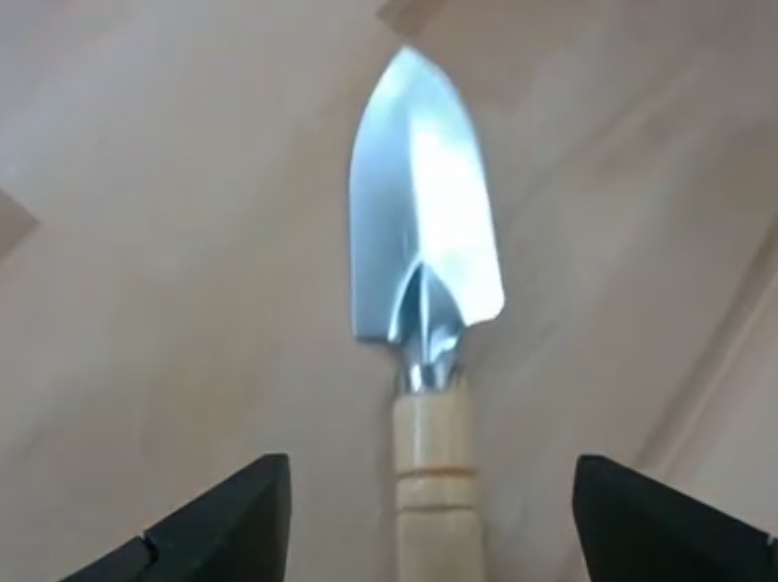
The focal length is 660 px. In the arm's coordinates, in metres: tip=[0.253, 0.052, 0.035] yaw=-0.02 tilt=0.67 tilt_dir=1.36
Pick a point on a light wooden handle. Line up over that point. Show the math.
Light wooden handle: at (432, 544)
Spot straight below the gripper: (411, 497)
Offset right in the image ≈ 0.004 m
Offset up in the image ≈ -0.009 m
Image right, in the arm's axes = (cos(yaw), sin(yaw)) = (cos(-0.02), sin(-0.02)) = (1.000, -0.020)
Image up, in the arm's axes = (-sin(yaw), cos(yaw)) = (0.020, 1.000)
Move = offset right × image right + offset up × image up = 0.004 × (1.000, -0.020) + (-0.009) × (0.020, 1.000) = (0.004, -0.009) m
Target = tip + move = (0.253, 0.052) + (0.004, -0.009) = (0.257, 0.043) m
Distance to move = √(0.004² + (-0.009)²) = 0.010 m
Lined up already (within 0.02 m)? 0.010 < 0.02, so yes
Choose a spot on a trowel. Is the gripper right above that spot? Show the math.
Trowel: at (426, 222)
Spot straight below the gripper: (411, 497)
Offset right in the image ≈ 0.004 m
Offset up in the image ≈ 0.060 m
Image right, in the arm's axes = (cos(yaw), sin(yaw)) = (cos(-0.02), sin(-0.02)) = (1.000, -0.020)
Image up, in the arm's axes = (-sin(yaw), cos(yaw)) = (0.020, 1.000)
Move = offset right × image right + offset up × image up = 0.004 × (1.000, -0.020) + 0.060 × (0.020, 1.000) = (0.005, 0.060) m
Target = tip + move = (0.253, 0.052) + (0.005, 0.060) = (0.258, 0.112) m
Distance to move = √(0.005² + 0.060²) = 0.060 m
Lined up (within 0.02 m)? 0.060 ≥ 0.02, so no
